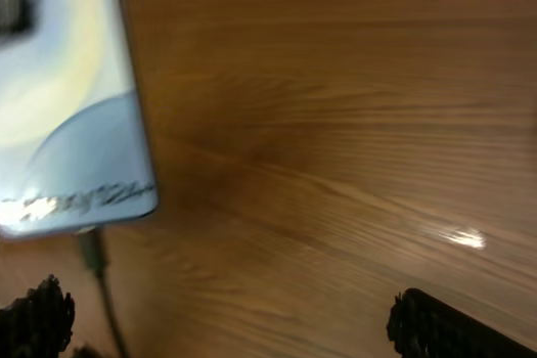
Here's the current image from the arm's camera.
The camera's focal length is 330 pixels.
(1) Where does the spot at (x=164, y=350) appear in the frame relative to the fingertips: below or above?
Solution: Below
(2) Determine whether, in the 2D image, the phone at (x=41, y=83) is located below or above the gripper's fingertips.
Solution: Above
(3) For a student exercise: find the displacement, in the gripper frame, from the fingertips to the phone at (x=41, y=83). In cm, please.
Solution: Left: 8.0 cm, up: 5.2 cm and forward: 6.6 cm
